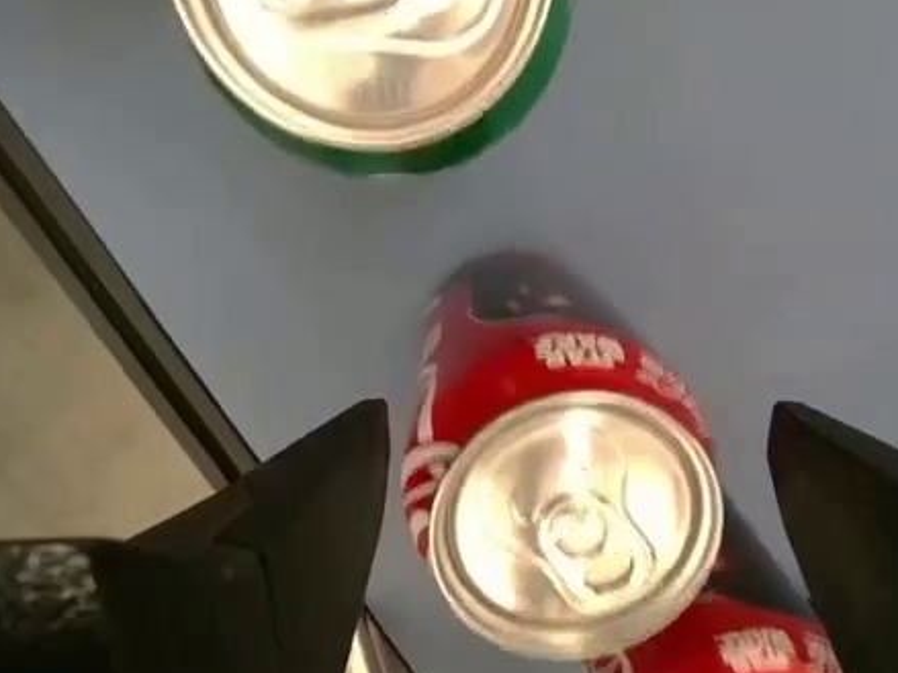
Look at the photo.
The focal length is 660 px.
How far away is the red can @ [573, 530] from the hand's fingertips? approximately 1.9 centimeters
